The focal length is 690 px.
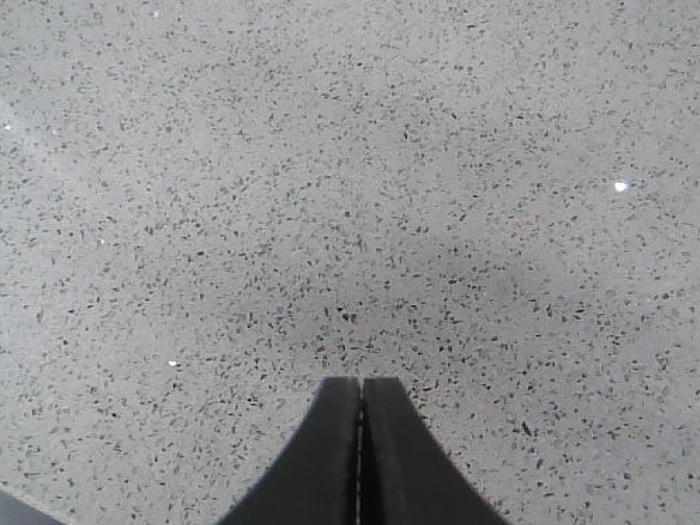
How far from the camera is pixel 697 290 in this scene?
0.954 feet

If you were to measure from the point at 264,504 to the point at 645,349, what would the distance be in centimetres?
24.5

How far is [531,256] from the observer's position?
0.988 feet

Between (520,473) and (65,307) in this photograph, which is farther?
(65,307)

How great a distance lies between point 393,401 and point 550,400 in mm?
193

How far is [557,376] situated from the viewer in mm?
282

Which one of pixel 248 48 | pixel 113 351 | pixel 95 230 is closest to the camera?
pixel 113 351

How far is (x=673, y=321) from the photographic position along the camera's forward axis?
28.7 cm

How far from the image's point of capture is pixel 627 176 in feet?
1.024

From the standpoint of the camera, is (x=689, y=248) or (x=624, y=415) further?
(x=689, y=248)

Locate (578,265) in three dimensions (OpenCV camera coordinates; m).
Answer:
(0.098, 0.001, 0.298)

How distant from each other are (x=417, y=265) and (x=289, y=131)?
9.1 centimetres

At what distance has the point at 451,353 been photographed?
0.288 meters

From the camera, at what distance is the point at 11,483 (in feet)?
0.922

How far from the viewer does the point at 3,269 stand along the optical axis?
0.315m

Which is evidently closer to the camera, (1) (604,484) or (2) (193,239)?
(1) (604,484)

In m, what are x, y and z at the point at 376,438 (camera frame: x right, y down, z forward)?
(0.004, 0.023, 0.092)

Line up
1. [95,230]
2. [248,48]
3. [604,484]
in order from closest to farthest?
[604,484], [95,230], [248,48]

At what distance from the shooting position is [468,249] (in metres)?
0.304

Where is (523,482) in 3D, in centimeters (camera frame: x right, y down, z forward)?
(6.7, 8.5, 26.8)

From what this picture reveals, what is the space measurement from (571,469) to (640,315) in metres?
0.071

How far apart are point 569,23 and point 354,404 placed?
0.299 m

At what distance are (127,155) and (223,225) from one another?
0.062 m
